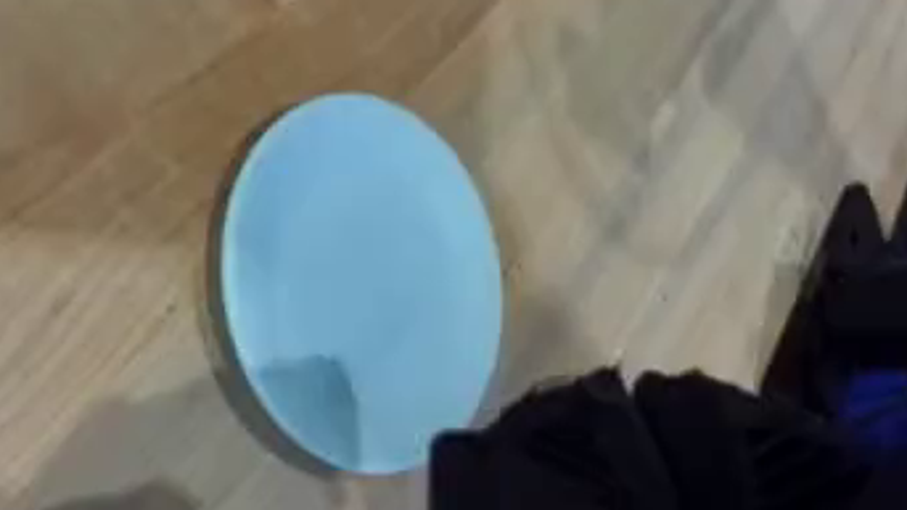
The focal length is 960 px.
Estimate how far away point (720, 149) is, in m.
0.483
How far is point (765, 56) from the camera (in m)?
0.533
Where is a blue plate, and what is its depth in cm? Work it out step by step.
Pixel: (360, 278)
Edges: (355, 93), (355, 474)
Size in pixels = 474 - 93 = 381 px
Real size ≈ 11.3 cm
Depth = focal length * real size / size in pixels = 960 * 11.3 / 381 = 28.5 cm
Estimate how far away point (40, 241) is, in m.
0.224
